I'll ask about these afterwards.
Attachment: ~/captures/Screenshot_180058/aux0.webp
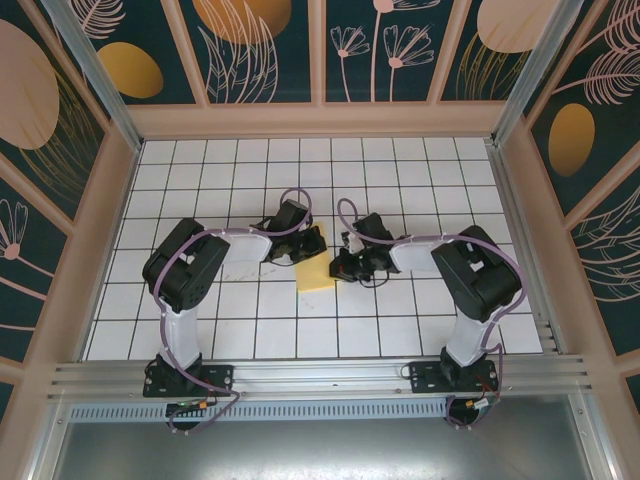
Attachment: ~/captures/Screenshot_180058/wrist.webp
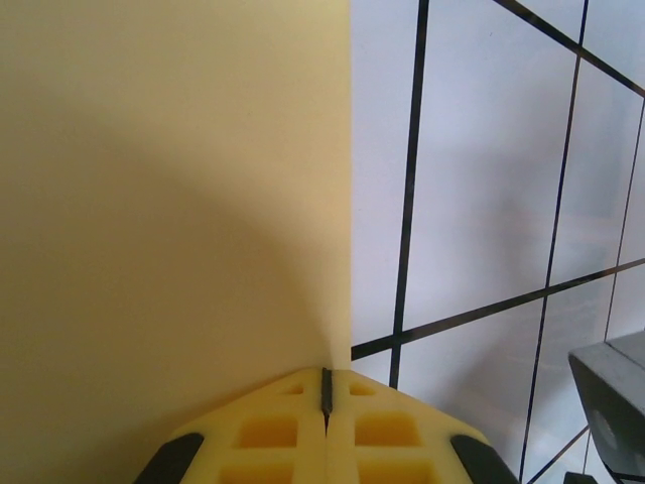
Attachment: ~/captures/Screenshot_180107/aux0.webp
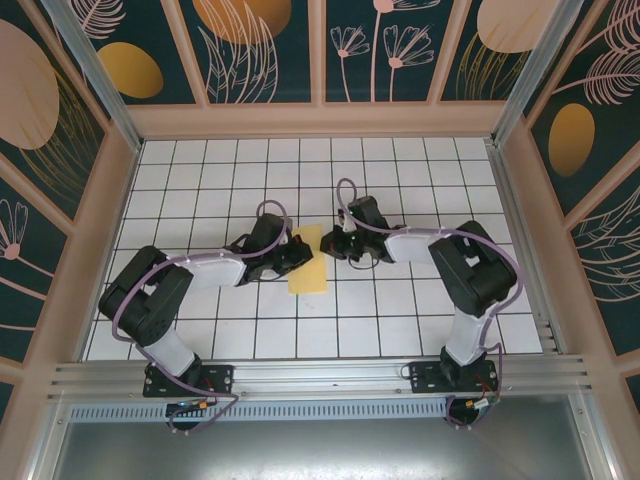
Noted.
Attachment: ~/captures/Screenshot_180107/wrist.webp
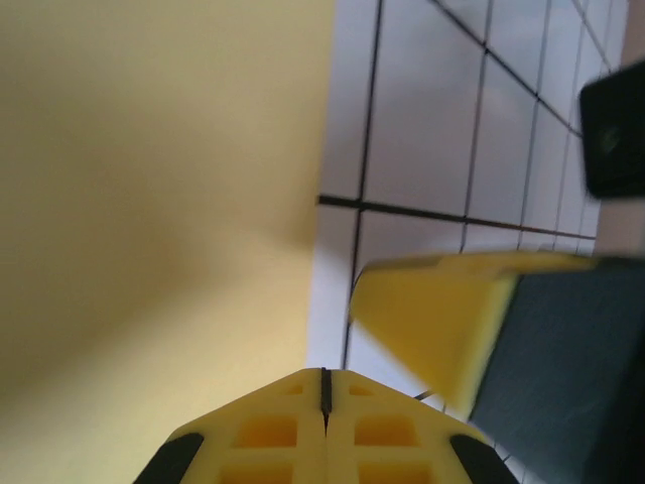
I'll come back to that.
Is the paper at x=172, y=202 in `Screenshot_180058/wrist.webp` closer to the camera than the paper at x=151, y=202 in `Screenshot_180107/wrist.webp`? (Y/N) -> Y
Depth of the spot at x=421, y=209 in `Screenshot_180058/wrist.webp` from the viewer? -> 4.3 in
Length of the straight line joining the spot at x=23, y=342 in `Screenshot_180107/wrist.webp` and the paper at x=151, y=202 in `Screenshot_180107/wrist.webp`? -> 1.7 in
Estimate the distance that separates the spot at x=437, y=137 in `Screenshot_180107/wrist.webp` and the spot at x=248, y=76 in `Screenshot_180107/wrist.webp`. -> 4.6 in
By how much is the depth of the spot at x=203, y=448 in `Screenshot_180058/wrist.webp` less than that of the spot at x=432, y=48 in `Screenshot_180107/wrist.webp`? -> 5.1 in
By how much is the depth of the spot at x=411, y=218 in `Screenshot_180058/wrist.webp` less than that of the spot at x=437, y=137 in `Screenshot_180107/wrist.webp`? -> 3.7 in
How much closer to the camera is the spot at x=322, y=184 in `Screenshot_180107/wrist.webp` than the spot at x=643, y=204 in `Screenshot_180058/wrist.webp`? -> 4.2 in
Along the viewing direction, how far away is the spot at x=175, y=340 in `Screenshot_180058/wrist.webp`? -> 2.8 in
